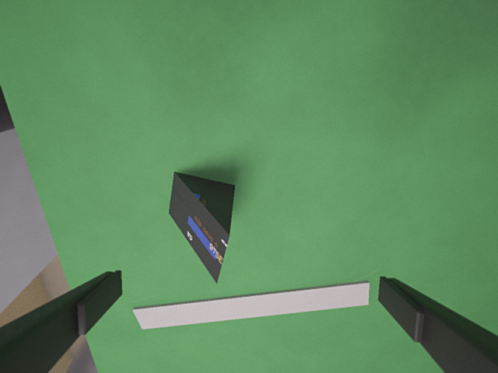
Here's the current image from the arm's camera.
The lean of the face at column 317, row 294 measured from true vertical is 90°.
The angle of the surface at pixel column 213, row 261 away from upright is 36°.
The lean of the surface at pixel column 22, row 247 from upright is 0°.
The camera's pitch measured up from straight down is 26°.
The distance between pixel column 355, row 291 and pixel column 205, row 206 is 18.8 cm.
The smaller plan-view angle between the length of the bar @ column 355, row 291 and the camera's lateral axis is 9°.
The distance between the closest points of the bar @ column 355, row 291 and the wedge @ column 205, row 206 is 8.8 cm.
